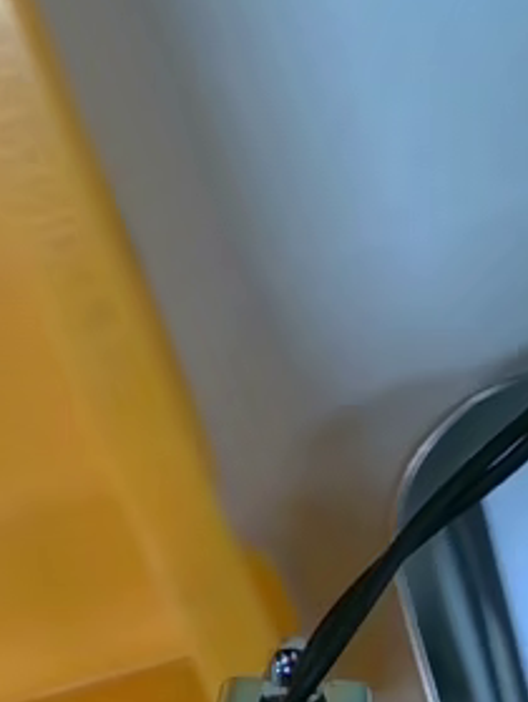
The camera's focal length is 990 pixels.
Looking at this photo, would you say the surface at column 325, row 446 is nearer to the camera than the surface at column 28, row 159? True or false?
false
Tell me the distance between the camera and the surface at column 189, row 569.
about 7.0 in
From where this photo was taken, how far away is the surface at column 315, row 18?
about 8.5 in
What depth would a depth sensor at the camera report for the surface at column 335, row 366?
about 9.4 in
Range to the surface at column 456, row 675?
about 9.2 in
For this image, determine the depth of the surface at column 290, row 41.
about 8.5 in
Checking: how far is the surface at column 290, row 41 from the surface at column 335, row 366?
about 3.0 in
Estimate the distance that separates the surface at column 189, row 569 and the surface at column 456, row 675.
about 3.5 in
